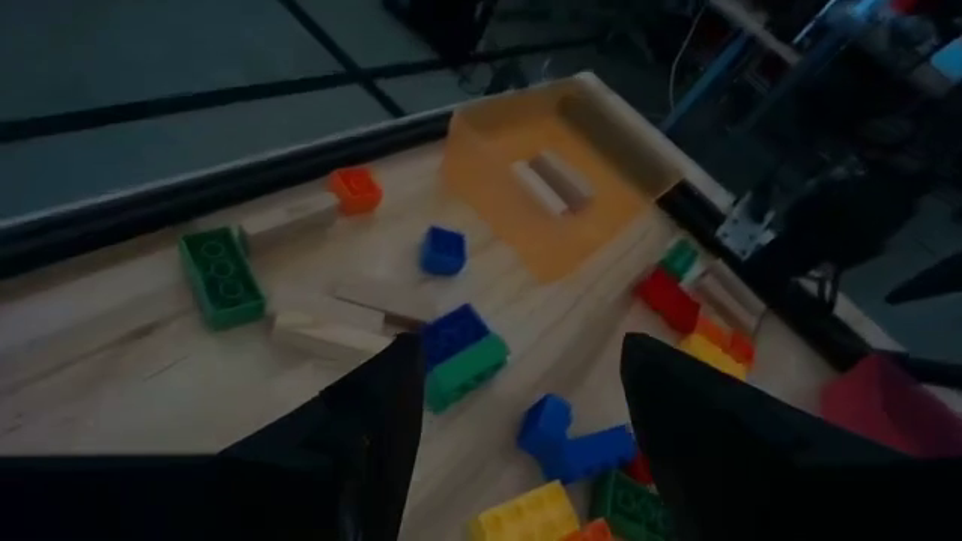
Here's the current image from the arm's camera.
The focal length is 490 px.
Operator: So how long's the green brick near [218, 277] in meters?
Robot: Around 0.067 metres.
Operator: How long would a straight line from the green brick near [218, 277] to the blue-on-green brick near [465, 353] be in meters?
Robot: Around 0.164 metres.
